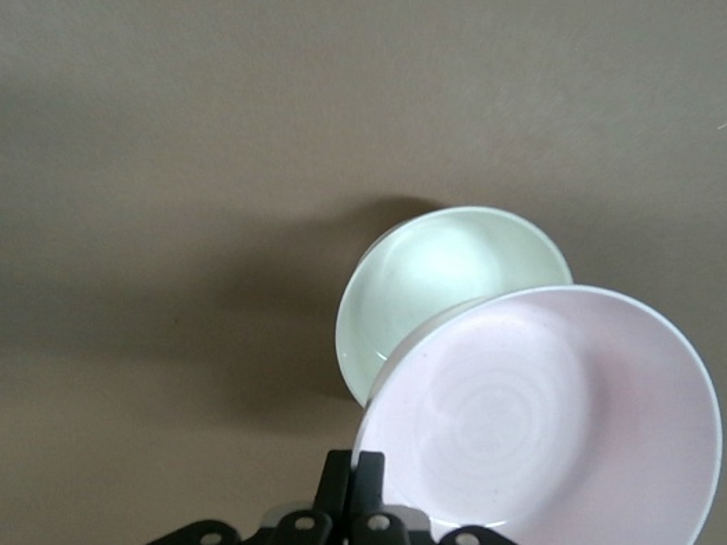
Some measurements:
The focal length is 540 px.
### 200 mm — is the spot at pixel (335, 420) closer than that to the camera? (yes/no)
no

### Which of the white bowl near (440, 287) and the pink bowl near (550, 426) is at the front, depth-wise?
the pink bowl

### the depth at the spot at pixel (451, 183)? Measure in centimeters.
27.6 cm

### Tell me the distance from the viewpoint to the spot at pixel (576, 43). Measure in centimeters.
26.7 cm

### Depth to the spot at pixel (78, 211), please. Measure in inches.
10.0 in

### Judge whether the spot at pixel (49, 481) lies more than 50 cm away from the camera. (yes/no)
no

